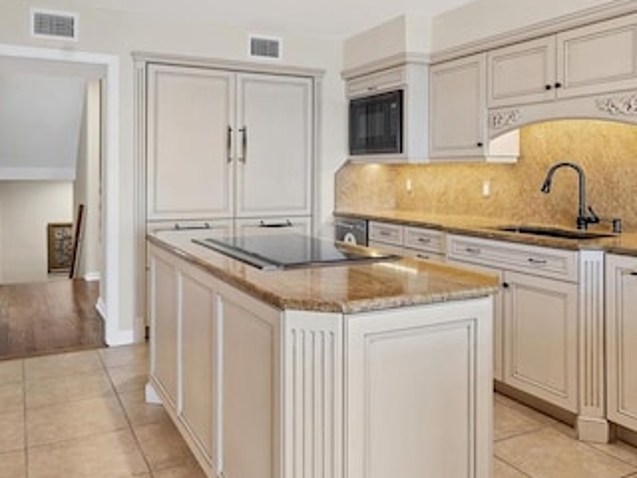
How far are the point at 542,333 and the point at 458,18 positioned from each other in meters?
2.29

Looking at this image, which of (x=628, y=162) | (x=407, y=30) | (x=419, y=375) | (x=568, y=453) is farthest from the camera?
(x=407, y=30)

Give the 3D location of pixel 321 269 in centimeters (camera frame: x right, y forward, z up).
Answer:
(1, 208, -10)

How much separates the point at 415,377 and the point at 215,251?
1081 millimetres

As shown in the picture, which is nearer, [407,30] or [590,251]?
[590,251]

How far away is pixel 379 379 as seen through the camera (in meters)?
1.66

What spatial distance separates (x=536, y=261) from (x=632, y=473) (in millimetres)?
1028

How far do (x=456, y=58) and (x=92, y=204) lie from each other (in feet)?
14.1

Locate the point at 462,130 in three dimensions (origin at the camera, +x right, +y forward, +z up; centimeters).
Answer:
(101, 409, 77)

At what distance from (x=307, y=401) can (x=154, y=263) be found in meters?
1.76

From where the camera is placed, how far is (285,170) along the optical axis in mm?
4974

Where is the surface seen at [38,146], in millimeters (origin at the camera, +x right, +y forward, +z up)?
(-3611, 7349, 1205)

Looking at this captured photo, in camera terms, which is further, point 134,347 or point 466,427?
point 134,347

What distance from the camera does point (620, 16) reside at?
2.99 metres

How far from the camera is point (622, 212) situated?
3.41 metres

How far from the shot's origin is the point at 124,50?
423cm

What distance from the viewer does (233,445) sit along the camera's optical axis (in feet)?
6.66

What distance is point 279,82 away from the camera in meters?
4.87

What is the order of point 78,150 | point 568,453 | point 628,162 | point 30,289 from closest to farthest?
point 568,453, point 628,162, point 30,289, point 78,150

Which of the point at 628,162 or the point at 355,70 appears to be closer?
the point at 628,162

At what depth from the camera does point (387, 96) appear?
4.59 meters

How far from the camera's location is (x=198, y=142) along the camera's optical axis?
15.0 ft

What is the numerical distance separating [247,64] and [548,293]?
116 inches
